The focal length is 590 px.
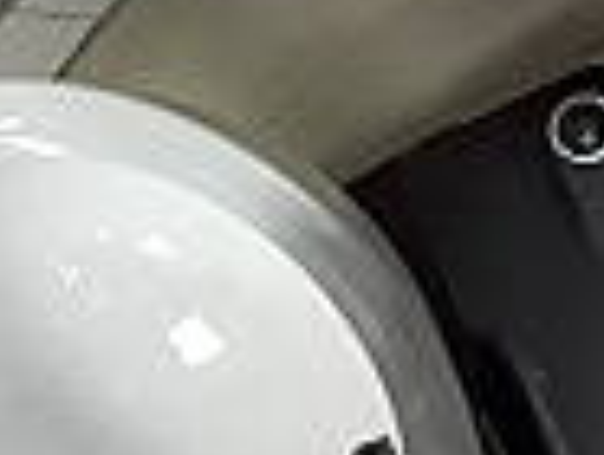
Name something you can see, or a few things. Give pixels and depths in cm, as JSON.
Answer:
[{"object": "large white bowl", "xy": [94, 308], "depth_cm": 19.9}]

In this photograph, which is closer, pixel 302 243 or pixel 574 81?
pixel 302 243

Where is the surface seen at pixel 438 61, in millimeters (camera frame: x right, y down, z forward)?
(194, -236, 820)

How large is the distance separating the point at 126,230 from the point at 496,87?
0.695m

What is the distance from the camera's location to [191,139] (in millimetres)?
174

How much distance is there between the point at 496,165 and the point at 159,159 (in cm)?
39.7

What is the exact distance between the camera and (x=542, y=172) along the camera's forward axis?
0.482 metres

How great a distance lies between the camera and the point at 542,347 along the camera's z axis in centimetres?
49.9

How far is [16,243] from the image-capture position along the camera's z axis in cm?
19.1

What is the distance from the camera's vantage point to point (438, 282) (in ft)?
1.903

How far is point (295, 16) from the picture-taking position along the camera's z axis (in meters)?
0.947

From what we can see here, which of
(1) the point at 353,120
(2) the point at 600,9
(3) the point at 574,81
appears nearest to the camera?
(3) the point at 574,81

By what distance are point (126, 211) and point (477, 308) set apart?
0.412 metres

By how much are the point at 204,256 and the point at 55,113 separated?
0.203 feet

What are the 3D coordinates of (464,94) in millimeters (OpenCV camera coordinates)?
(228, -187, 806)

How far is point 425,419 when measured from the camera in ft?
0.595

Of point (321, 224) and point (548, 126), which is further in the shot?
point (548, 126)

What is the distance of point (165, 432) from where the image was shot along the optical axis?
200 millimetres
